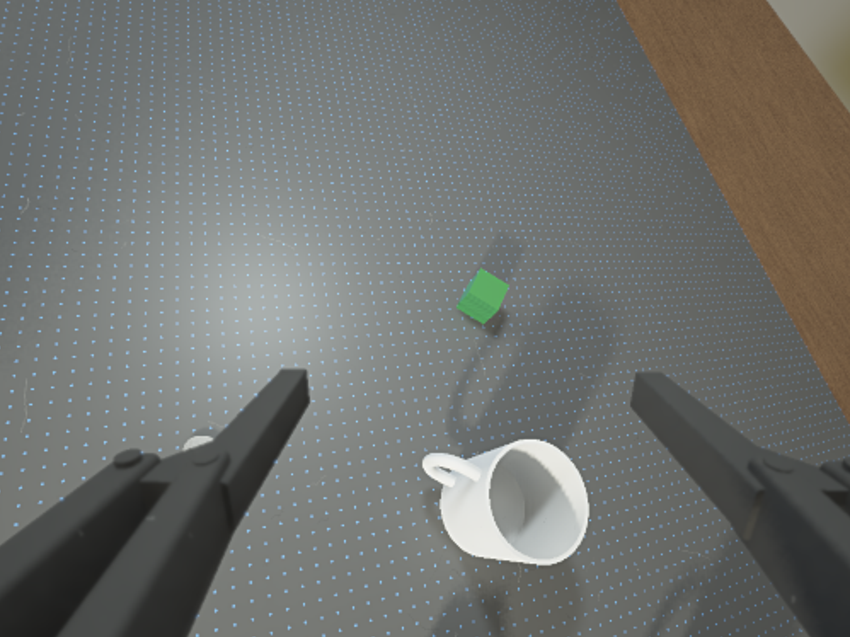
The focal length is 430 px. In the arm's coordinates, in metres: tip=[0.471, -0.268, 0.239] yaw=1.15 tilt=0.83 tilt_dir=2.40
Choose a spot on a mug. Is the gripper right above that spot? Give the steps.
Mug: pixel (518, 499)
Spot straight below the gripper: (343, 479)
Gap right in the picture ≈ 0.162 m
Gap up in the picture ≈ -0.011 m
Picture right, in the arm's axes = (cos(yaw), sin(yaw)) = (cos(1.15), sin(1.15)) = (0.408, 0.913)
Picture up, in the arm's axes = (-sin(yaw), cos(yaw)) = (-0.913, 0.408)
Move = gap right * picture right + gap up * picture up = 0.162 * (0.408, 0.913) + (-0.011) * (-0.913, 0.408) = (0.076, 0.143) m
Goal = tip + move = (0.471, -0.268) + (0.076, 0.143) = (0.547, -0.125) m
Distance to move = sqrt(0.076^2 + 0.143^2) = 0.162 m
Lined up (within 0.02 m)? 0.162 >= 0.02, so no
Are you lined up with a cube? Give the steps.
Cube: pixel (482, 297)
Spot straight below the gripper: (343, 479)
Gap right in the picture ≈ 0.119 m
Gap up in the picture ≈ 0.180 m
Picture right, in the arm's axes = (cos(yaw), sin(yaw)) = (cos(1.15), sin(1.15)) = (0.408, 0.913)
Picture up, in the arm's axes = (-sin(yaw), cos(yaw)) = (-0.913, 0.408)
Move = gap right * picture right + gap up * picture up = 0.119 * (0.408, 0.913) + 0.180 * (-0.913, 0.408) = (-0.116, 0.182) m
Goal = tip + move = (0.471, -0.268) + (-0.116, 0.182) = (0.355, -0.086) m
Distance to move = sqrt((-0.116)^2 + 0.182^2) = 0.216 m
Lined up (within 0.02 m)? 0.216 >= 0.02, so no
